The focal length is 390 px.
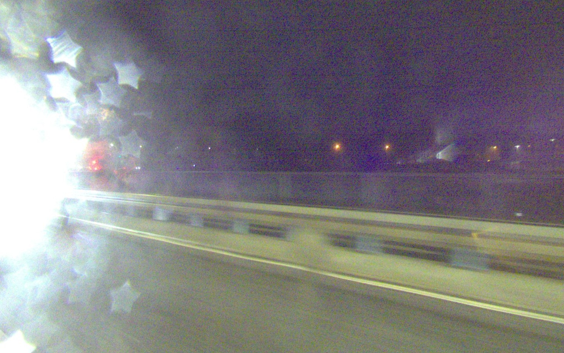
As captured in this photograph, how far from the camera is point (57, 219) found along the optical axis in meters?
10.7

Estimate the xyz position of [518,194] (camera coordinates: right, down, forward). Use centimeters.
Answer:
(410, 29, 734)

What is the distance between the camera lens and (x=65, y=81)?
270cm

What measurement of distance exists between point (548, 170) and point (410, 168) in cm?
223

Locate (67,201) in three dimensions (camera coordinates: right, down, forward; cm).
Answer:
(-845, 97, 1468)

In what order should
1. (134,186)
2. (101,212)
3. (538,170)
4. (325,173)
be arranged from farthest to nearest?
(134,186) → (101,212) → (325,173) → (538,170)

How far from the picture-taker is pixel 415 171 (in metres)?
8.21

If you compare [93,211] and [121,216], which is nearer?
[121,216]

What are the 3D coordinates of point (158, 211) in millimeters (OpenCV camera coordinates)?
(-3534, 965, 10871)

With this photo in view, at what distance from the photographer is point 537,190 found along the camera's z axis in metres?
7.18

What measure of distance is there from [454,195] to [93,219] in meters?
8.76

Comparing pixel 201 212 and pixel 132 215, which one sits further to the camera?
pixel 132 215

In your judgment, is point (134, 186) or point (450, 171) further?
point (134, 186)

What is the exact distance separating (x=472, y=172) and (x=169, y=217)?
662 cm

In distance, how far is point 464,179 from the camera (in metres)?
7.86

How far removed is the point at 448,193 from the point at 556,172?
1721 millimetres

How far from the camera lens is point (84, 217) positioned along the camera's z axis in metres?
10.4

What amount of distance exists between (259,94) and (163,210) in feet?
25.3

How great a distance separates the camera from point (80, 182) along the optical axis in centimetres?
1918

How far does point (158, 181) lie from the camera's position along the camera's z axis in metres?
14.2

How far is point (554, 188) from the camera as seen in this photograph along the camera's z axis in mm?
7143

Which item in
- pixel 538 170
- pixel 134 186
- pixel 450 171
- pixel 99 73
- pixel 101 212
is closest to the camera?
pixel 99 73

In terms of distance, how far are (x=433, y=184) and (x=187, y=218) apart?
554 centimetres
